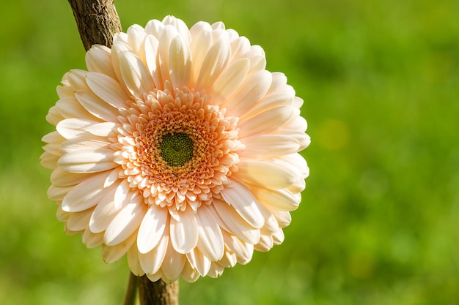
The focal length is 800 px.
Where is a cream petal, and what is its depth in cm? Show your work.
Pixel: (199, 46)
Edge pixels: (193, 83), (203, 22)
Apparent size = √((203 − 193)² + (83 − 22)²) = 62 px
True size ≈ 2.2 cm
Distance = focal length × true size / apparent size = 800 × 2.2 / 62 = 28.4 cm
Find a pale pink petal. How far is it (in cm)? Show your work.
Pixel: (209, 235)
Edge pixels: (202, 205), (214, 260)
Apparent size = √((214 − 202)² + (260 − 205)²) = 56 px
True size ≈ 2.0 cm
Distance = focal length × true size / apparent size = 800 × 2.0 / 56 = 28.6 cm
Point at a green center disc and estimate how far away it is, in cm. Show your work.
Pixel: (176, 148)
Edge pixels: (176, 133), (177, 166)
Apparent size = √((177 − 176)² + (166 − 133)²) = 33 px
True size ≈ 1.3 cm
Distance = focal length × true size / apparent size = 800 × 1.3 / 33 = 31.5 cm
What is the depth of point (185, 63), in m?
0.283
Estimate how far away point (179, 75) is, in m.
0.289
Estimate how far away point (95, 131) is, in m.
0.281
